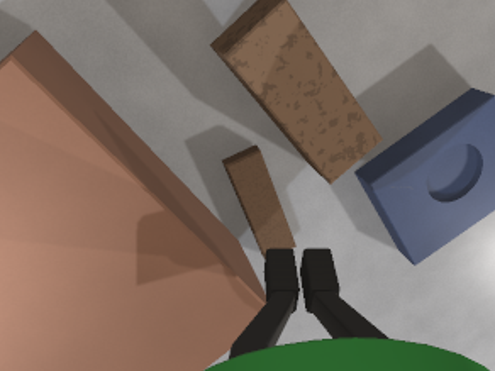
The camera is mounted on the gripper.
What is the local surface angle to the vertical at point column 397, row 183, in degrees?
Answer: 90 deg.
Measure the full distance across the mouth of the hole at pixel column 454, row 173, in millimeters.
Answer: 27 millimetres.
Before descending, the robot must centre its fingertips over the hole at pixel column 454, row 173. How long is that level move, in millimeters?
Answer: 86 millimetres.
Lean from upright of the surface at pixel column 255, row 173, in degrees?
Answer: 90 deg.
